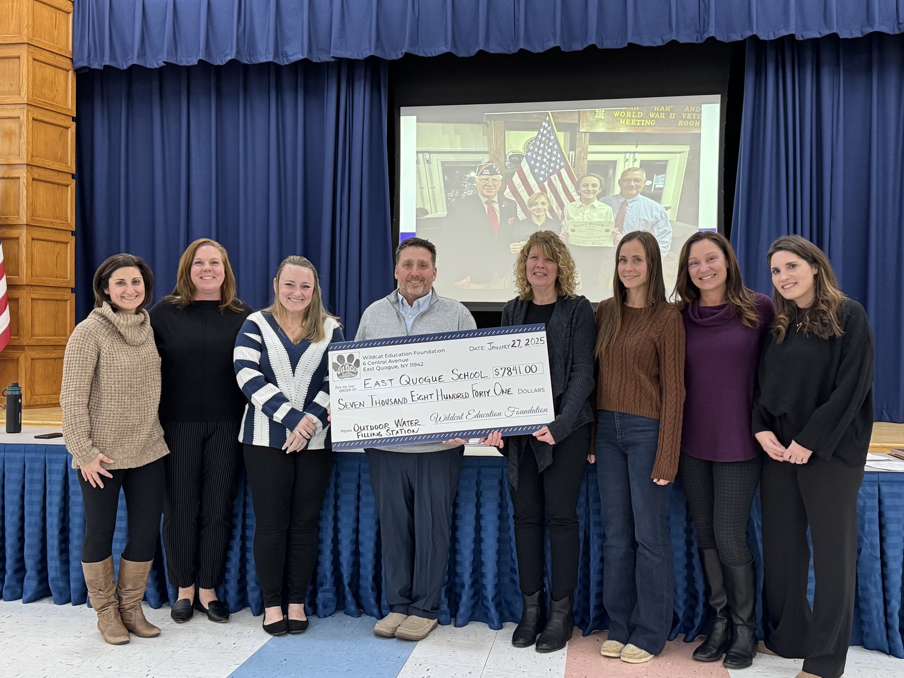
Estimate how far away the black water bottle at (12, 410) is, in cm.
293.2
